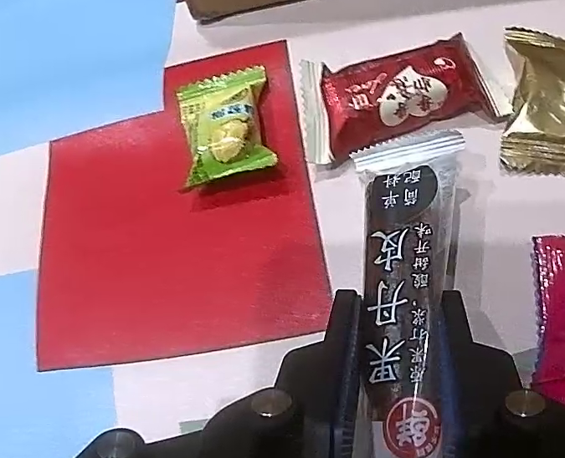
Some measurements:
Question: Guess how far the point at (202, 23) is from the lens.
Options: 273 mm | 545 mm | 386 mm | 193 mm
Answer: 193 mm

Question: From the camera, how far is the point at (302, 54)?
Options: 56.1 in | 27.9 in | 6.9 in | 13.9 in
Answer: 6.9 in

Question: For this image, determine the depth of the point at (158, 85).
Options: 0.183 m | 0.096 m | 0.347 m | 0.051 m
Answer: 0.183 m

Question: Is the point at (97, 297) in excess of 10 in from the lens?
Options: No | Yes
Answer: No

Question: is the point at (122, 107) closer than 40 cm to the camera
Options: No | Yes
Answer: Yes

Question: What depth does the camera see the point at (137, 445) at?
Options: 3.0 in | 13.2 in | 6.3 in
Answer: 3.0 in

